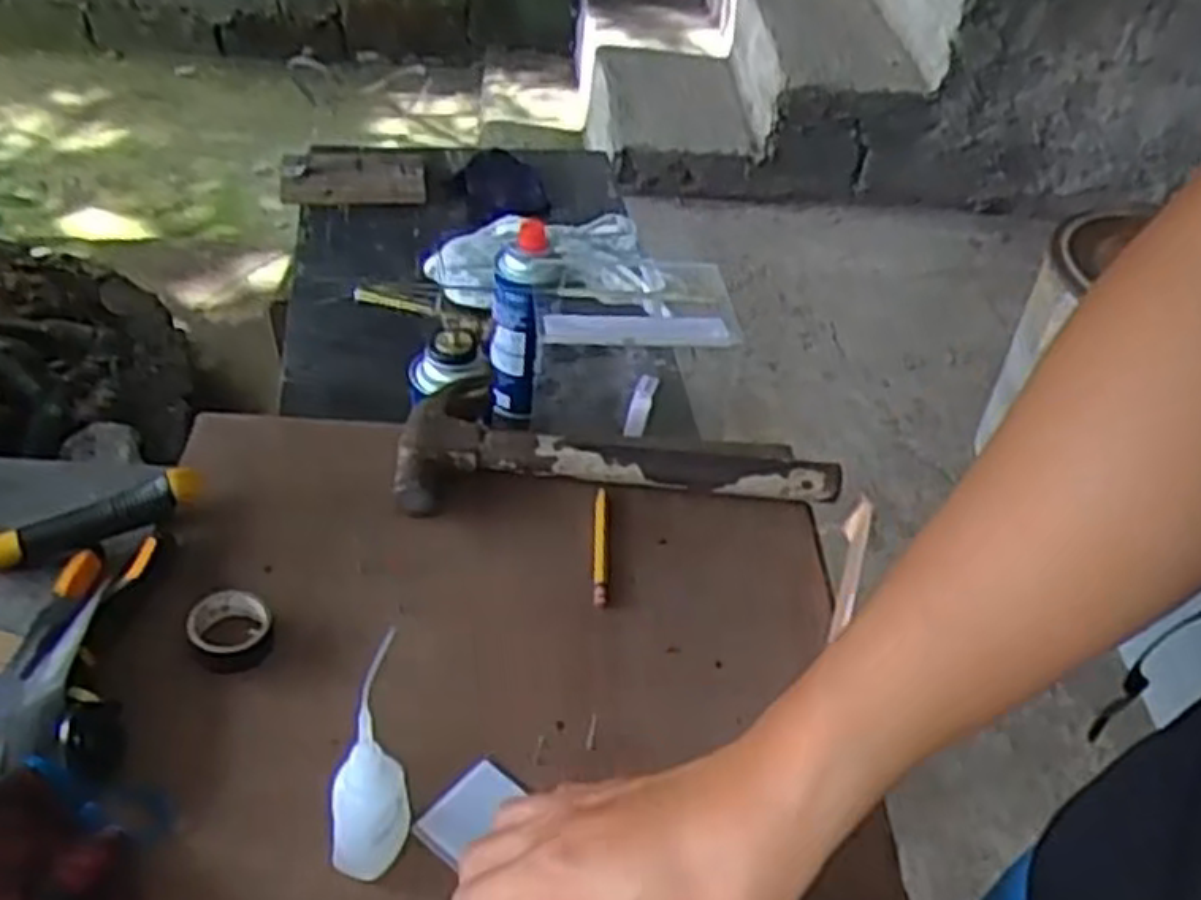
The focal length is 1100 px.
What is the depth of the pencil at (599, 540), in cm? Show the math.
Edge pixels: (600, 488), (600, 608)
True size parallel to the image plane ≈ 7.7 cm
Size in the image = 608 − 488 = 120 px
Depth = focal length × true size / size in the image = 1100 × 7.7 / 120 = 70.6 cm
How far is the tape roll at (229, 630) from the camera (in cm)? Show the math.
Edge pixels: (184, 628), (272, 628)
True size parallel to the image plane ≈ 5.0 cm
Size in the image = 272 − 184 = 88 px
Depth = focal length × true size / size in the image = 1100 × 5.0 / 88 = 62.5 cm
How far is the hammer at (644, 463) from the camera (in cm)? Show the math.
Edge pixels: (392, 483), (842, 469)
True size parallel to the image plane ≈ 31.0 cm
Size in the image = √((842 − 392)² + (483 − 469)²) = 450 px
Depth = focal length × true size / size in the image = 1100 × 31.0 / 450 = 75.8 cm
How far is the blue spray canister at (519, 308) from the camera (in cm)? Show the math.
Edge pixels: (538, 220), (495, 422)
True size parallel to the image plane ≈ 19.8 cm
Size in the image = √((538 − 495)² + (422 − 220)²) = 207 px
Depth = focal length × true size / size in the image = 1100 × 19.8 / 207 = 105.2 cm
